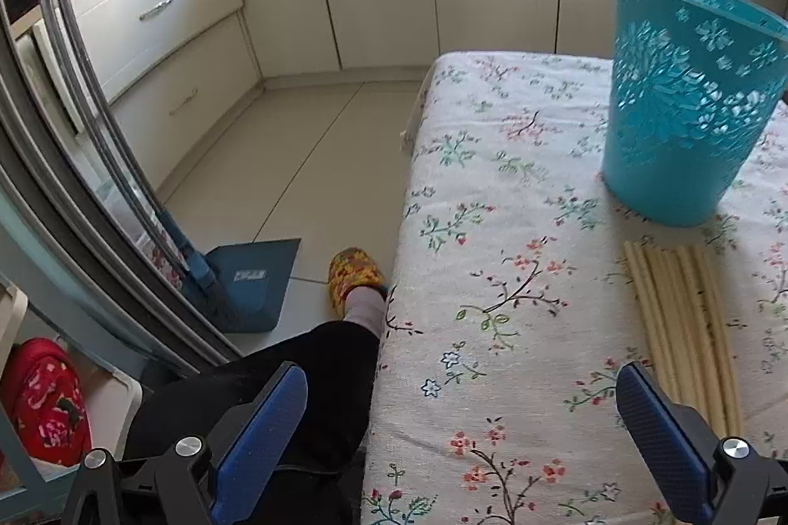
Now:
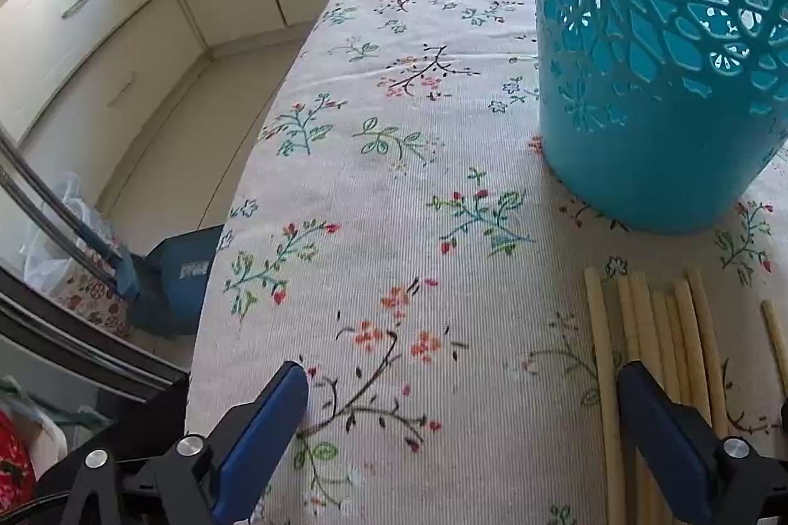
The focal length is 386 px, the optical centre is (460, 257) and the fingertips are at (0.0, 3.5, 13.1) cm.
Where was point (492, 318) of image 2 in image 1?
[587, 257]
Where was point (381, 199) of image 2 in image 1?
[518, 196]
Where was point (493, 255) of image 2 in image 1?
[584, 229]
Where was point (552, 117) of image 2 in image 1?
[613, 160]
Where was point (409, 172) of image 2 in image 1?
[531, 184]
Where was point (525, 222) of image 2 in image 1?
[598, 214]
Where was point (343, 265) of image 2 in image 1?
[501, 227]
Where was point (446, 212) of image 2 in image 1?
[556, 206]
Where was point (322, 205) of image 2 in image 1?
[480, 196]
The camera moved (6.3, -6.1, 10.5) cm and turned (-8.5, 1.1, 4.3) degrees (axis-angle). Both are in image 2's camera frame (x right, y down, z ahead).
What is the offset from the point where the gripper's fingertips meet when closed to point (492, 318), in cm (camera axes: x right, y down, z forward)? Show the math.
Same point in image 1: (587, 257)
Lens distortion: small
Without the rotation = (587, 257) rotated by (8.5, -1.1, -4.3) degrees = (578, 190)
Parallax in y = 190 - 318 = -128 px
Pixels from centre = 190 - 257 = -67 px
Depth = (focal length * move down - pixels from centre * move ahead) / parallax = (386 * (-6.1) - (-67) * 10.5) / (-128) = (-2354.6 - (-703.5)) / (-128) = -1651.1 / (-128) = 12.9 cm
Right of the camera = (x - centre x) * depth / focal length = (492 - 460) * 12.9 / 386 = 1.1 cm
Down from the camera = (y - centre y) * depth / focal length = (318 - 257) * 12.9 / 386 = 2.0 cm
Offset = (right, down, depth) - fingertips = (1.1, 2.0, 12.9) - (0.0, 3.5, 13.1) = (1.1, -1.5, -0.2) cm
Is that point where the fingertips would close? maybe
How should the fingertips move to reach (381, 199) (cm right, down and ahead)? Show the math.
Same point in image 1: (518, 196)
Lens distortion: small
Without the rotation = (518, 196) rotated by (8.5, -1.1, -4.3) degrees = (505, 132)
Parallax in x = 505 - 381 = 124 px
Pixels from centre = 505 - 460 = 45 px
Depth = (focal length * move right - pixels from centre * move ahead) / parallax = (386 * 6.3 - 45 * 10.5) / 124 = (2431.8 - 472.5) / 124 = 1959.3 / 124 = 15.8 cm
Right of the camera = (x - centre x) * depth / focal length = (381 - 460) * 15.8 / 386 = -3.2 cm
Down from the camera = (y - centre y) * depth / focal length = (199 - 257) * 15.8 / 386 = -2.4 cm
Offset = (right, down, depth) - fingertips = (-3.2, -2.4, 15.8) - (0.0, 3.5, 13.1) = (-3.2, -5.9, 2.7) cm
Is that point where the fingertips would close? no
